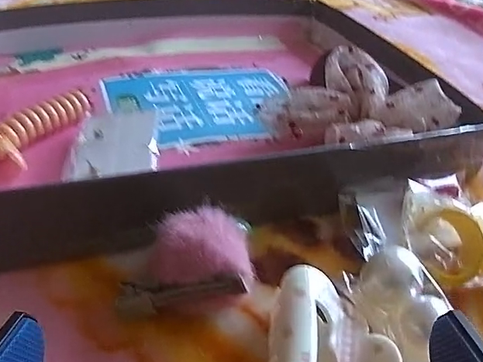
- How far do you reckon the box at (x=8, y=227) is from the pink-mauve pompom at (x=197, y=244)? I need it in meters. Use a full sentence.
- The segment joining the box at (x=8, y=227) and the pink-mauve pompom at (x=197, y=244) has a length of 0.071 m.
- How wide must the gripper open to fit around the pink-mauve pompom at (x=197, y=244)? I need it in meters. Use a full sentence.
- A gripper closing on the pink-mauve pompom at (x=197, y=244) needs an opening of about 0.032 m.
